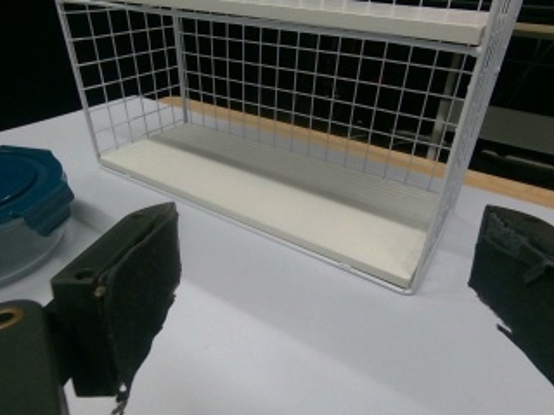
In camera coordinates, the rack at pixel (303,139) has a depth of 22in.
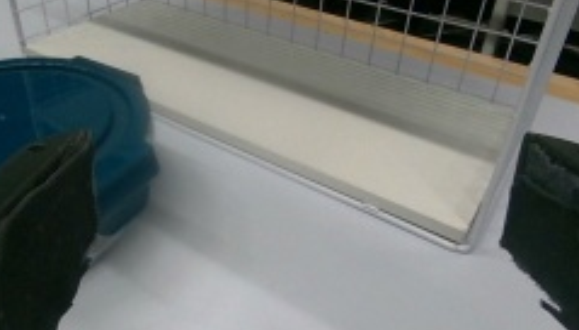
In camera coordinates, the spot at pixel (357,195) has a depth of 13in.
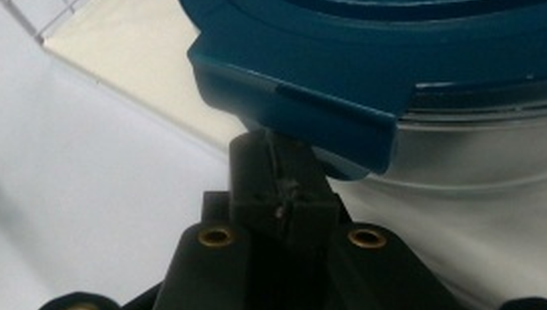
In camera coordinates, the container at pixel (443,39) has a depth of 3in.
